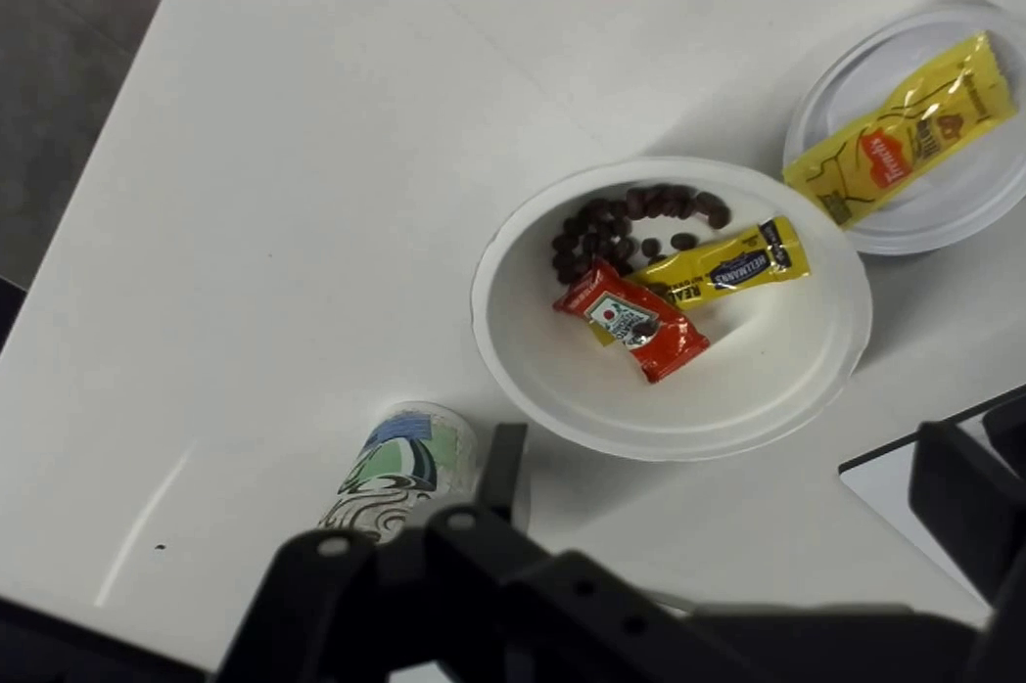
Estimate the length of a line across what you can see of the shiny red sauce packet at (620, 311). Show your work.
Real size ≈ 6.4 cm
Edge pixels: (580, 280), (687, 363)
Apparent size = √((687 − 580)² + (363 − 280)²) = 135 px
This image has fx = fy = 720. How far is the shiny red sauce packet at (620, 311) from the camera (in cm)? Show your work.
Distance from the camera = focal length × real size / apparent size = 720 × 6.4 / 135 = 34.1 cm
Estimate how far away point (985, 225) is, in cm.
27.0
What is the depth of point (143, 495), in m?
0.512
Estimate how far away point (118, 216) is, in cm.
33.6
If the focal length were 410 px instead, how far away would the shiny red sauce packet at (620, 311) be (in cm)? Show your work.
Distance from the camera = focal length × real size / apparent size = 410 × 6.4 / 135 = 19.4 cm
